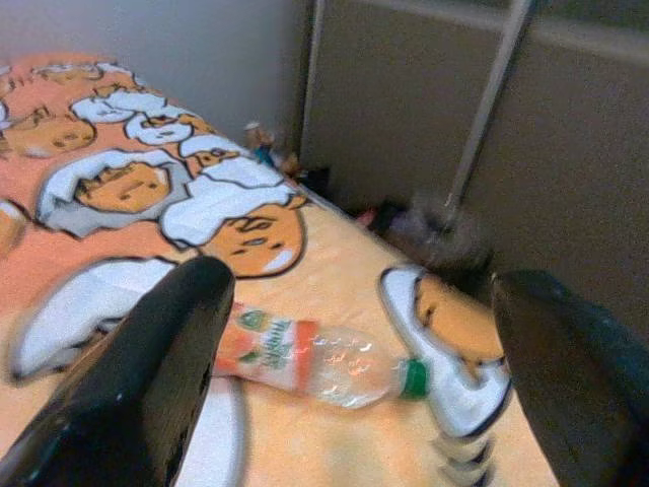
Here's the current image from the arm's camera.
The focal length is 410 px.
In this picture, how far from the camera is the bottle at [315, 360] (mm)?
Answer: approximately 279 mm
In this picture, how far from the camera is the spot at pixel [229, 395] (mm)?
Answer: approximately 281 mm
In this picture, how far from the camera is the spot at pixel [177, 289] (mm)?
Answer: approximately 79 mm
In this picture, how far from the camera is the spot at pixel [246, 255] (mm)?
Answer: approximately 405 mm
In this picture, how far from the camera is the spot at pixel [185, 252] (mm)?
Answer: approximately 398 mm
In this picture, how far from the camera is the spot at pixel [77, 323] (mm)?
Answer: approximately 309 mm
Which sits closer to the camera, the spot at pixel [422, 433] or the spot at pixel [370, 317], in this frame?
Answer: the spot at pixel [422, 433]
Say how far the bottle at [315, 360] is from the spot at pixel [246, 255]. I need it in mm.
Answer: approximately 159 mm
